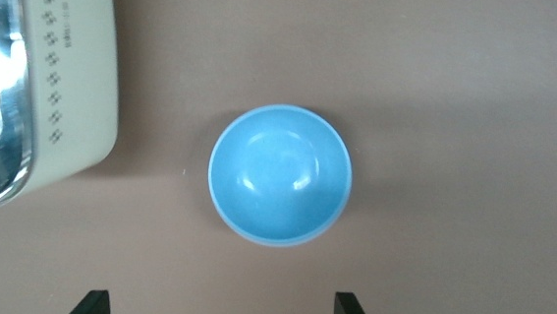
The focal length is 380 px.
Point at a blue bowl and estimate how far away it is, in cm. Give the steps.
Location: (280, 168)
Endpoints: (208, 175), (351, 175)
Apparent size = 351 − 208 = 143 px
Physical size ≈ 13.6 cm
Distance = focal length × physical size / apparent size = 380 × 13.6 / 143 = 36.1 cm
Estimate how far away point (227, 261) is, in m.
0.432
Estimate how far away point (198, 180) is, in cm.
41.7
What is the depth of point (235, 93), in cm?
39.8
